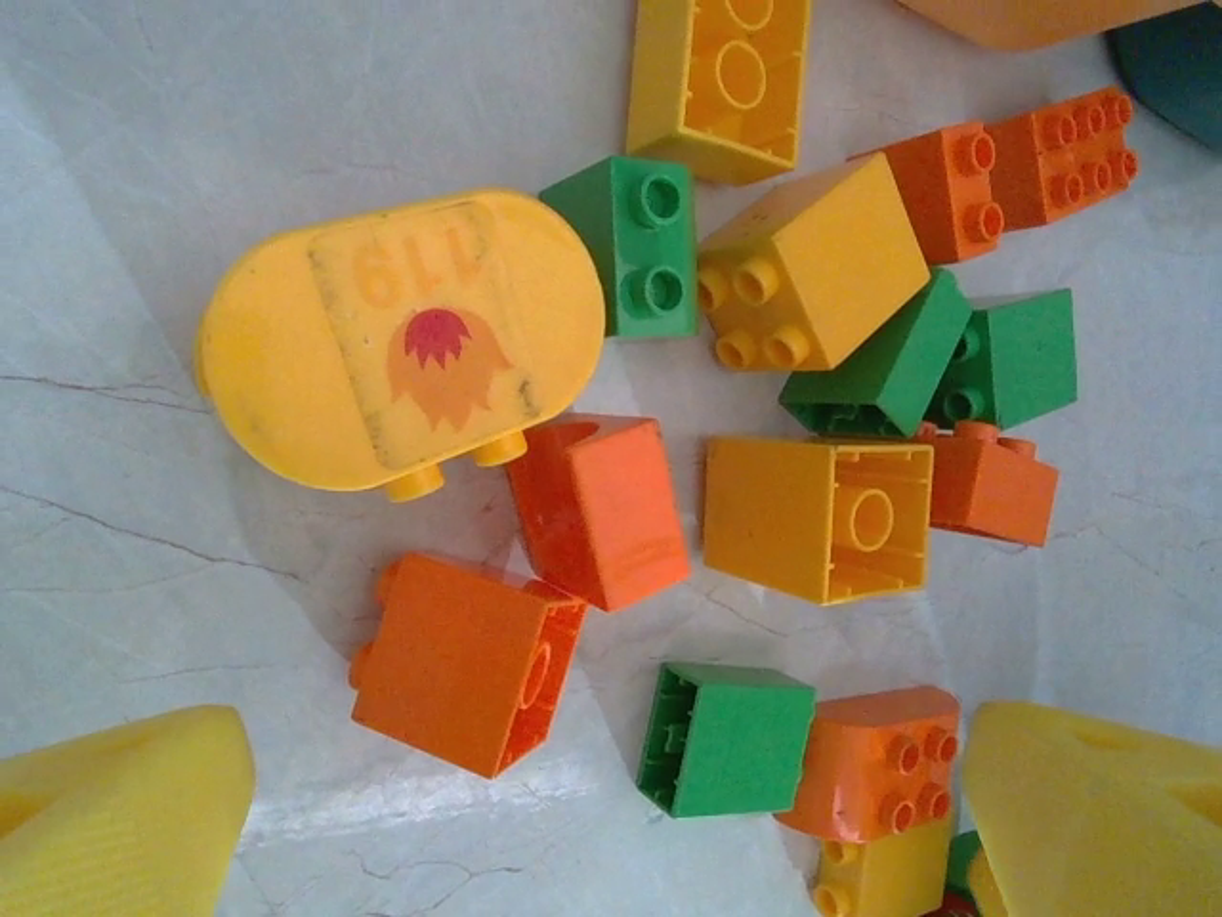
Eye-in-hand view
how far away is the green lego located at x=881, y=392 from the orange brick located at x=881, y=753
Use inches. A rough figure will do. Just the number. 4
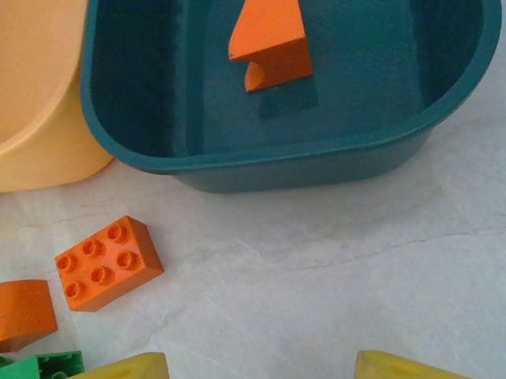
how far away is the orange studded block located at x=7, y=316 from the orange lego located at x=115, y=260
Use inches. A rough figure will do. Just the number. 3
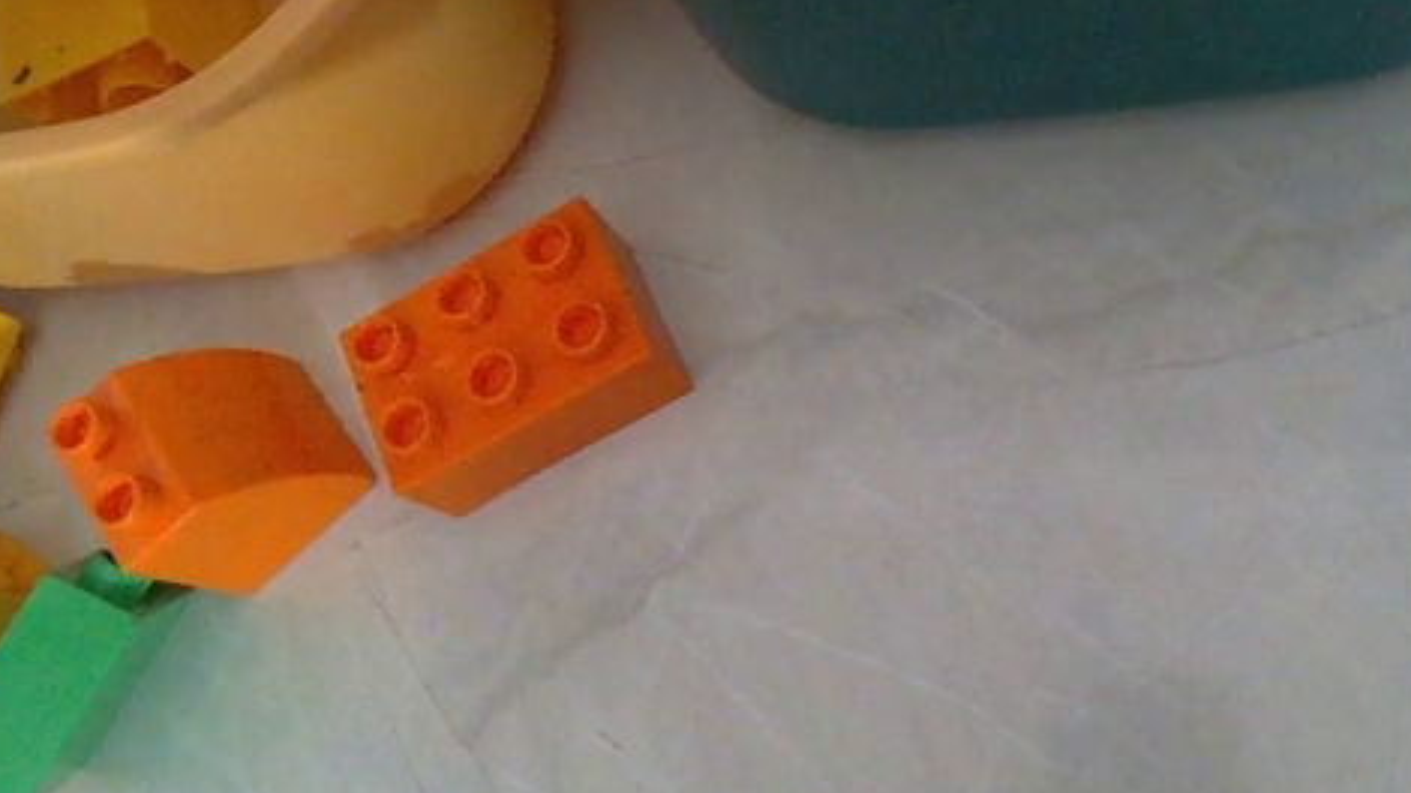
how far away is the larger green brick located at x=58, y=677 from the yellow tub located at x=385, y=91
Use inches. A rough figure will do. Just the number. 4
